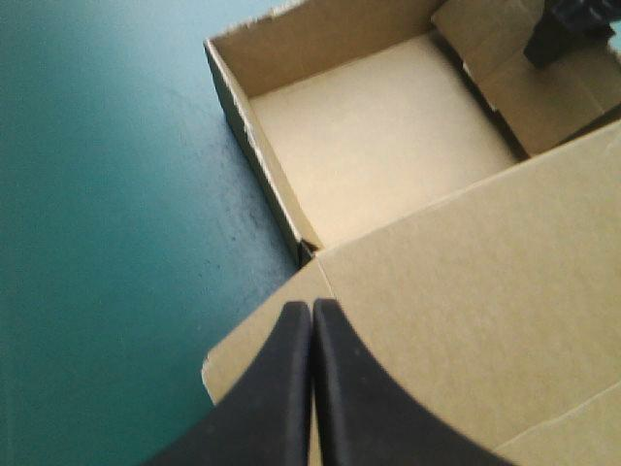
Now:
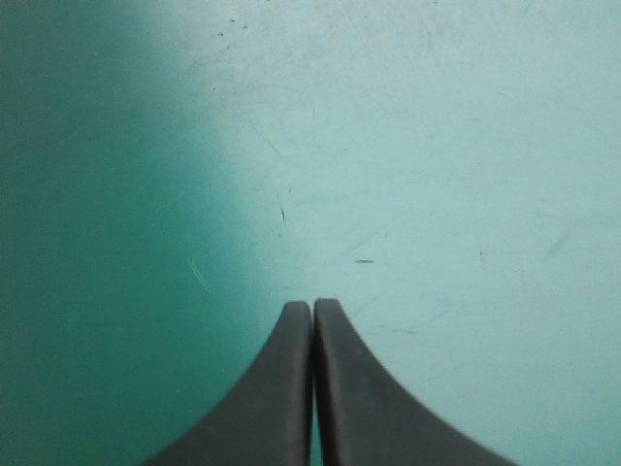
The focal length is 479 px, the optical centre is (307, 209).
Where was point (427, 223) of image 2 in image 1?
hidden
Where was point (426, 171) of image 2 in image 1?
hidden
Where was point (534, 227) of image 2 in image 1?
hidden
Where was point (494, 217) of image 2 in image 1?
hidden
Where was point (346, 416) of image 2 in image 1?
on the gripper
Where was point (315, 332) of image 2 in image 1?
on the gripper
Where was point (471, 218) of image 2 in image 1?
hidden
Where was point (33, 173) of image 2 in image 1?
[56, 430]
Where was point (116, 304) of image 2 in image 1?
out of view
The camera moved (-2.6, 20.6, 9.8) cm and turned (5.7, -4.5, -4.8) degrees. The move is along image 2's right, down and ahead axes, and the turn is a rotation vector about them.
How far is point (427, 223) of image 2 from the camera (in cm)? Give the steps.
Match in image 1: hidden, so can't triangulate
Depth ~ 25.3 cm
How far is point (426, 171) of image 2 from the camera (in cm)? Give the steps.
Match in image 1: hidden, so can't triangulate
Depth ~ 26.7 cm
